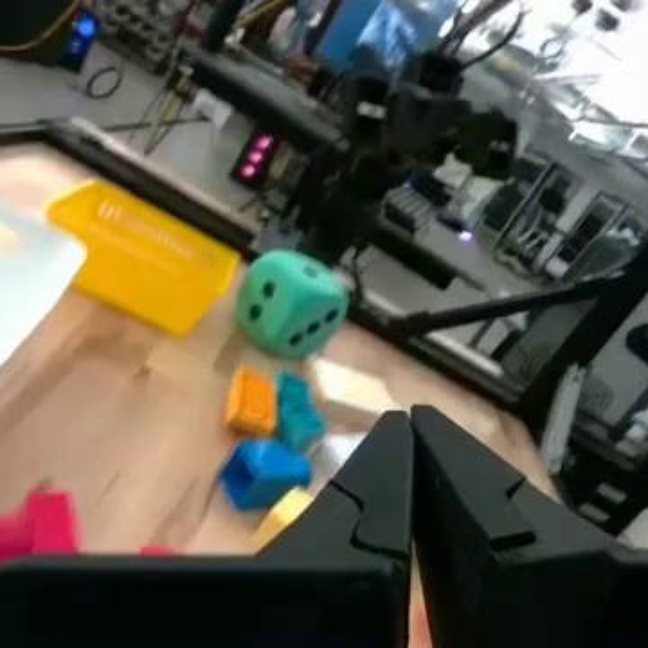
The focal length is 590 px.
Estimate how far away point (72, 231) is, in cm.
45.2
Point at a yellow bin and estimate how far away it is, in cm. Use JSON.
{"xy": [159, 269], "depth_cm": 46.7}
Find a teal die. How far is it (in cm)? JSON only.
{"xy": [292, 294], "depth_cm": 55.0}
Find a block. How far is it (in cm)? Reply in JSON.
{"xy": [263, 470], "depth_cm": 36.5}
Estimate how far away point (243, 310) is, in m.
0.584
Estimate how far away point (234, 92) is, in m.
1.204
